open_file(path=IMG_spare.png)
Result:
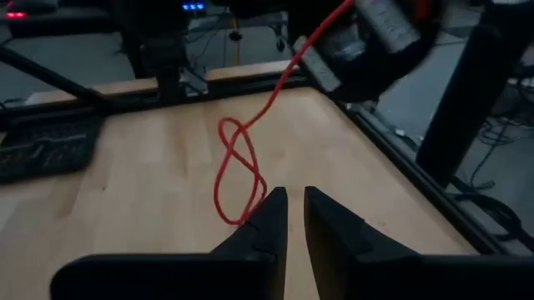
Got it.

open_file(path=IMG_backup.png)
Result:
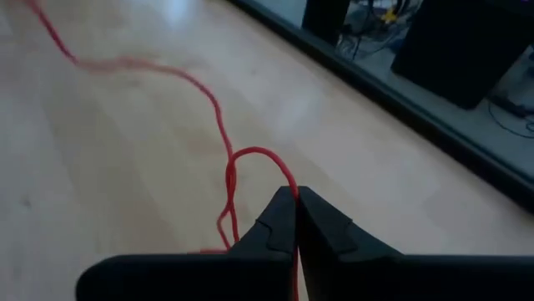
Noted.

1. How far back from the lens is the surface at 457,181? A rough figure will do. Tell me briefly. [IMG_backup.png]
Estimated at 251 mm.
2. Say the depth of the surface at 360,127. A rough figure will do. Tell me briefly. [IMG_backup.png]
It's about 285 mm away.
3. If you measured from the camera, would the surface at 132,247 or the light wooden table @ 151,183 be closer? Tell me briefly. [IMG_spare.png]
The surface at 132,247 is closest.
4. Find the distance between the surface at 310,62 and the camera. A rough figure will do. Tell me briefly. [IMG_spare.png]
I'd say 143 mm.
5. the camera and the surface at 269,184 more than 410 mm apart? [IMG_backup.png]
No
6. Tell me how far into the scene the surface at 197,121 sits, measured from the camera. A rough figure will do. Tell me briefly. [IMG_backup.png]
I'd estimate 261 mm.
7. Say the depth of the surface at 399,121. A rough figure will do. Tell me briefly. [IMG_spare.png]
Roughly 2038 mm.
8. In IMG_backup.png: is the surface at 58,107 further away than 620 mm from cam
No
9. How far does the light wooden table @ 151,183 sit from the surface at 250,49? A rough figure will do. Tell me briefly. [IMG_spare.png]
Approximately 2826 mm.
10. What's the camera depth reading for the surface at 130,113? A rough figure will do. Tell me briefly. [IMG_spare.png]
Depth: 608 mm.
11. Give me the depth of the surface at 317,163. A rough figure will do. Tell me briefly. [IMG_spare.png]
Looks like 472 mm.
